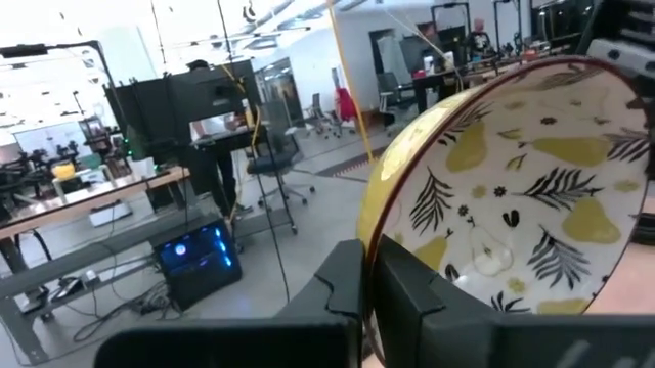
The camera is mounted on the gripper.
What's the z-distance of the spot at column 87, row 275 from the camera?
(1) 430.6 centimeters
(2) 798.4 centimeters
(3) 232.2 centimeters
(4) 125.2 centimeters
3
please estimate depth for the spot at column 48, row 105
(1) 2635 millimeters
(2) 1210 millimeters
1
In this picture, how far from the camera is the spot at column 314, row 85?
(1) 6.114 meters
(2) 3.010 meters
1
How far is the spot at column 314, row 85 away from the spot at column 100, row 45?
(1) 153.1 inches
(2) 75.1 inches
1
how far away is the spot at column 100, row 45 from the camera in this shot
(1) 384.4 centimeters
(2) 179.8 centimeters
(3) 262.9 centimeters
3
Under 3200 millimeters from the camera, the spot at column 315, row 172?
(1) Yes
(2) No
2
